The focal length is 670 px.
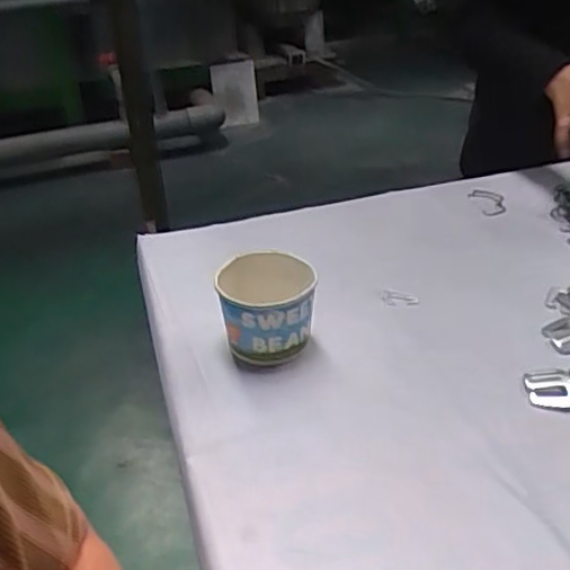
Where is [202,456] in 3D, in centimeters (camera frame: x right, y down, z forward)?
(-6.8, 14.0, 54.4)

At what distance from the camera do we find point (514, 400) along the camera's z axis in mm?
577

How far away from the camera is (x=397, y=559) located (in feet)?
1.50

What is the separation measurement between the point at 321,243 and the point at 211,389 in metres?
0.29

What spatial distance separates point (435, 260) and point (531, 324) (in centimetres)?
14.4

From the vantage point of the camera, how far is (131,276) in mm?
2006

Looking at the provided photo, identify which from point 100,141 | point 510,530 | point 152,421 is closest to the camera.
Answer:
point 510,530

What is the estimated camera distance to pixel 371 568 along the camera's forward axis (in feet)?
1.48

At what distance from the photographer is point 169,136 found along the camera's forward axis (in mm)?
2887

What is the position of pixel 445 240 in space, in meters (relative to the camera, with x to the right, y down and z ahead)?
(0.191, -0.053, 0.808)

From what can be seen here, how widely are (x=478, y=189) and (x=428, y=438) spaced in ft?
1.50

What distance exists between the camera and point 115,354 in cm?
190.9

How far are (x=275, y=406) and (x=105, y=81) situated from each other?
2.43 meters

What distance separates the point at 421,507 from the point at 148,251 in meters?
0.46

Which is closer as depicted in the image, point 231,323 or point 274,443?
point 274,443

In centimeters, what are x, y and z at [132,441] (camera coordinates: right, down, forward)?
(-37.0, 37.9, 161.3)

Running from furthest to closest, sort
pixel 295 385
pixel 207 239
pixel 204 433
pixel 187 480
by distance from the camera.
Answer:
1. pixel 207 239
2. pixel 295 385
3. pixel 204 433
4. pixel 187 480

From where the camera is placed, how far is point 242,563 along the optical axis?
455mm

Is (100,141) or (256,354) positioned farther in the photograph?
(100,141)

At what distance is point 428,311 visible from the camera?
69.4 centimetres

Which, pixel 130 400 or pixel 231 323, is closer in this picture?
pixel 231 323

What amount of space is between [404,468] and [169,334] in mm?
270

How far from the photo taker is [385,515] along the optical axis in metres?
0.49
